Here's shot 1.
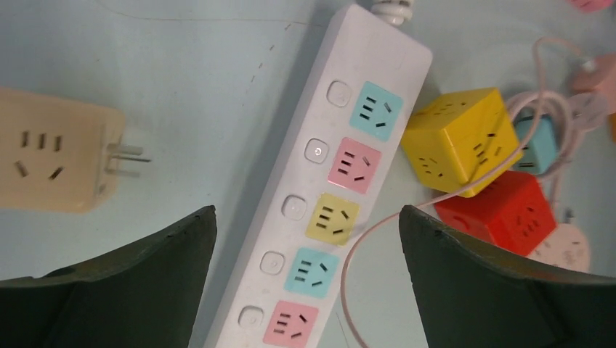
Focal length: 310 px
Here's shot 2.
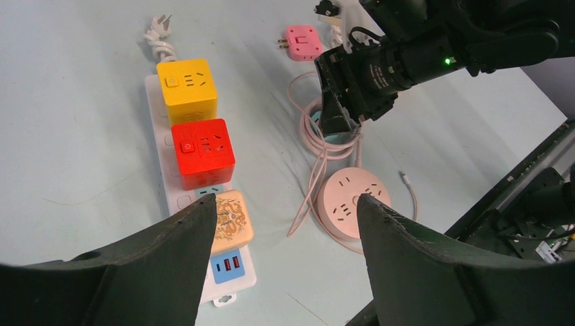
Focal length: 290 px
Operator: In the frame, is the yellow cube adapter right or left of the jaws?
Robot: left
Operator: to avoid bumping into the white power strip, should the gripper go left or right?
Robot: right
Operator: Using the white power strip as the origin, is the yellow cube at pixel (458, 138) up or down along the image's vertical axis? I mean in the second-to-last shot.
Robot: down
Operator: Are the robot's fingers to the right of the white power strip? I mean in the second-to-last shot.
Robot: nope
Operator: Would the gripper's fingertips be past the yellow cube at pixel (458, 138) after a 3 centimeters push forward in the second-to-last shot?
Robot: nope
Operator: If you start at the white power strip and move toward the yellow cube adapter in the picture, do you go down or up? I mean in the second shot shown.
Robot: up
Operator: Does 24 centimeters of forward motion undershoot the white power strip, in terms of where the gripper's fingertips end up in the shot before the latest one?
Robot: nope
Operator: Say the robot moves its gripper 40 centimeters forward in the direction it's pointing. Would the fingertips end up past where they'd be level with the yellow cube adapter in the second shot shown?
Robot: yep
